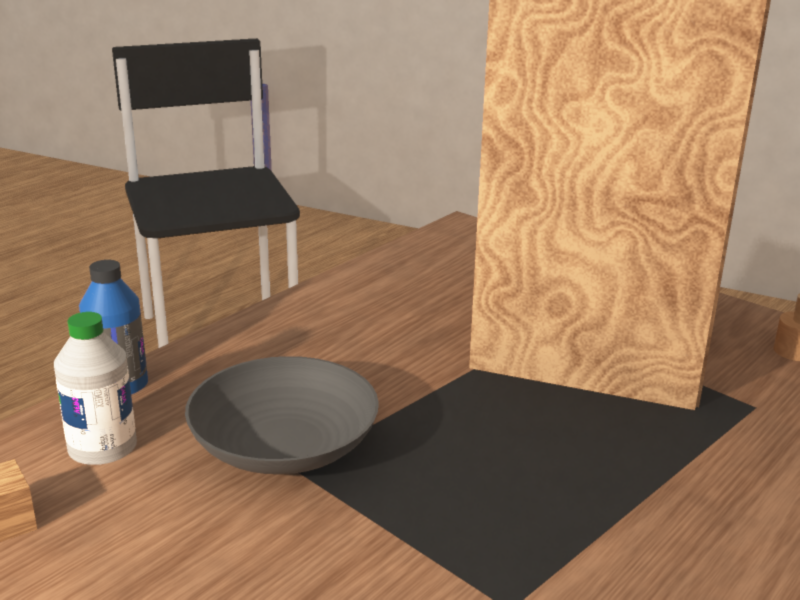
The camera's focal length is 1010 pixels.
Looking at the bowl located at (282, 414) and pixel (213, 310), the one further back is pixel (213, 310).
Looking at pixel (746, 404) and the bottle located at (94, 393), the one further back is pixel (746, 404).
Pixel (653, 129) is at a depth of 937 mm.
